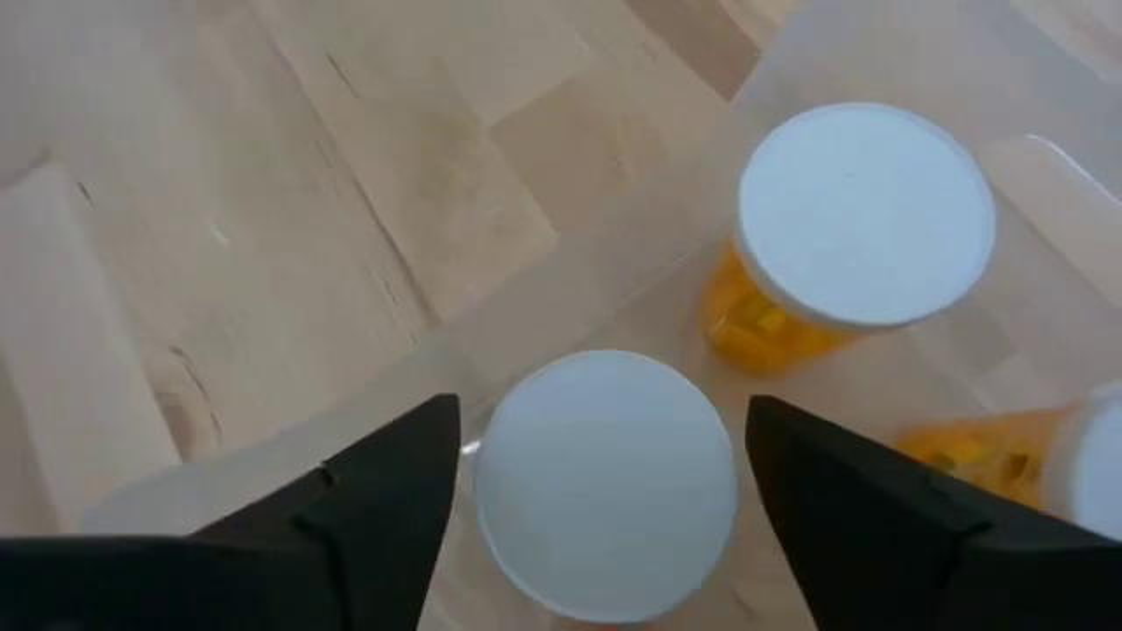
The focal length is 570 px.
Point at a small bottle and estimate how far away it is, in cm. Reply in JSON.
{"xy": [1038, 456], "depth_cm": 9.9}
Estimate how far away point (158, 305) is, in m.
0.196
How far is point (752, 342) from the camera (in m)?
0.144
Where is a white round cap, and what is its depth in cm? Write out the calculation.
Pixel: (866, 200)
Endpoints: (738, 202), (994, 229)
Size in pixels = √((994 − 738)² + (229 − 202)²) = 257 px
True size ≈ 4.6 cm
Depth = focal length × true size / size in pixels = 570 × 4.6 / 257 = 10.2 cm
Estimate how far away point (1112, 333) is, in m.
0.163
